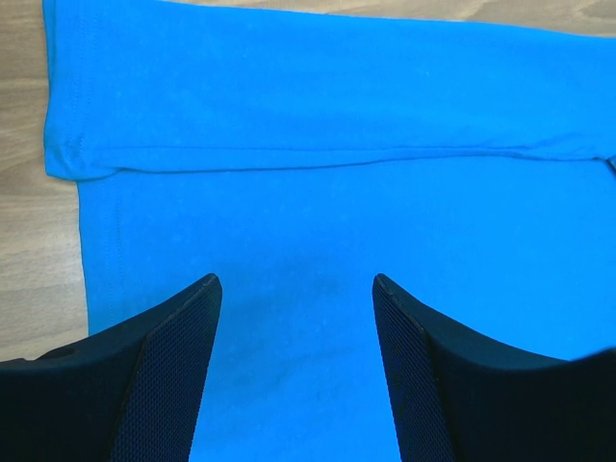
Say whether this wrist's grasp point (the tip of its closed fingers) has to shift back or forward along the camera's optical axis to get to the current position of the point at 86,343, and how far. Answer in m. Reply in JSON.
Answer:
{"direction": "back", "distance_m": 0.067}

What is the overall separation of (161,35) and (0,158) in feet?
0.38

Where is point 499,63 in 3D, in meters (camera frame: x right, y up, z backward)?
(0.141, 0.129, -0.279)

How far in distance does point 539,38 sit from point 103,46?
309mm

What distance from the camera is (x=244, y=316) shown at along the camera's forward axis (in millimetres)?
232

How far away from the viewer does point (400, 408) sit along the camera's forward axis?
0.345 feet

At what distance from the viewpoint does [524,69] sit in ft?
0.93

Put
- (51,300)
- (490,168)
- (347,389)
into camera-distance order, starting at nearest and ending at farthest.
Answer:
(51,300) → (347,389) → (490,168)

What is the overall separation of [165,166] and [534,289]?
27.2 centimetres

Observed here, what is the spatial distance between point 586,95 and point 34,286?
1.336 ft

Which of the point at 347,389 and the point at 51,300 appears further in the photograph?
the point at 347,389

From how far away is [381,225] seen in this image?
25.4 cm

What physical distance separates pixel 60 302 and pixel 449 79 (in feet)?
0.96

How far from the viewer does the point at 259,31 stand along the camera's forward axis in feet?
0.80

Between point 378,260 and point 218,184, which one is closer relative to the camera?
point 218,184

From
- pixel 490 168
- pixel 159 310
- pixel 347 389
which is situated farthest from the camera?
pixel 490 168

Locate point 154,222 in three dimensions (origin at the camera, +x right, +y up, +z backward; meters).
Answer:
(-0.093, 0.008, -0.223)

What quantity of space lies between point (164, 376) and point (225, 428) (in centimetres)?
15.7

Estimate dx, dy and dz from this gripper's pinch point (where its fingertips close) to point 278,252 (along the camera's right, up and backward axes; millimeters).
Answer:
(-14, 8, -89)

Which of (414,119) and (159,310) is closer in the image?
(159,310)

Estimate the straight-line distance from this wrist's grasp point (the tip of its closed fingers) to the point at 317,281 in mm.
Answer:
95

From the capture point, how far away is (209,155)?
0.757ft

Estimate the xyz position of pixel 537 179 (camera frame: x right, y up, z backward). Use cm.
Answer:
(17.2, 4.2, -28.2)

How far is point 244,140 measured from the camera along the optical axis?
237 millimetres

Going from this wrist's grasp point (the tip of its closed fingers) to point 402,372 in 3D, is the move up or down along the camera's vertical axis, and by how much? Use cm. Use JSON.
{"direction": "down", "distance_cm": 1.9}

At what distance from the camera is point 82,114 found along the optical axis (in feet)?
0.71

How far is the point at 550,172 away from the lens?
28.5 cm
